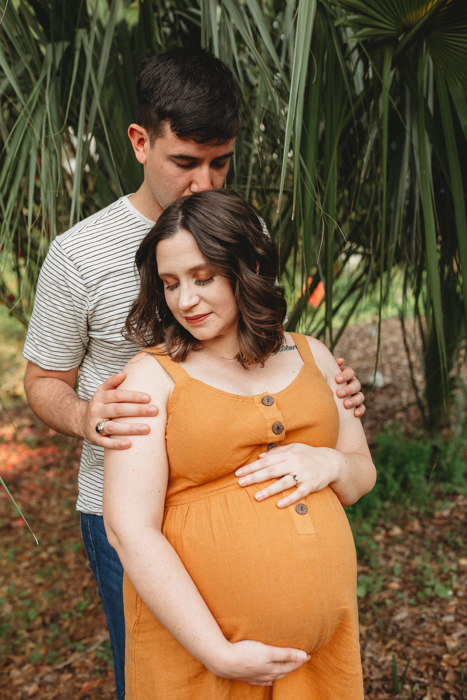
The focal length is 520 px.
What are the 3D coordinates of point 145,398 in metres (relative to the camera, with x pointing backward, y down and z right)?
(-1.08, 0.10, -0.18)

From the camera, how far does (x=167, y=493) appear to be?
45.0 inches

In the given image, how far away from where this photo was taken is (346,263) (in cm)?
233

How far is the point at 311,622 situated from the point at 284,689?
20 centimetres

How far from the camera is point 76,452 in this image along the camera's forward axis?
4.33m

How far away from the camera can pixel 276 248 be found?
1.32 m

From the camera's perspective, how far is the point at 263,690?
3.85 ft

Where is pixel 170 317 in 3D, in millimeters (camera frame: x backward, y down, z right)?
(-1301, -81, -157)

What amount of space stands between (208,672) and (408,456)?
249 centimetres

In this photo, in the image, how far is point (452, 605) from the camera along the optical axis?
2.55 metres

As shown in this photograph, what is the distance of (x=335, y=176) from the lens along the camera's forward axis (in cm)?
153

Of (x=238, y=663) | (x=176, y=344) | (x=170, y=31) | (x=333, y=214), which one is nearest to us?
(x=238, y=663)

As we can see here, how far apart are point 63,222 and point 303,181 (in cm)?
106

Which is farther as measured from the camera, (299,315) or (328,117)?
(299,315)

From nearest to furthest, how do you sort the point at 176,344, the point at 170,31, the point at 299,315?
the point at 176,344 < the point at 299,315 < the point at 170,31

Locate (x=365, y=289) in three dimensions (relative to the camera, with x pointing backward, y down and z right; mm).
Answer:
(-2104, -243, 531)

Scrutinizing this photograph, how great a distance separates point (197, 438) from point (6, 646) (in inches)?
87.5

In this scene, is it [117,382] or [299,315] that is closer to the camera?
[117,382]

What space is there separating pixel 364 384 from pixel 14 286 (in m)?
4.66

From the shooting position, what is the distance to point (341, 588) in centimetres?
112

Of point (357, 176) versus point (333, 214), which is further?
point (357, 176)

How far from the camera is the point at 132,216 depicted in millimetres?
1426

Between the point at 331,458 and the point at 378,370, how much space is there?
388 cm
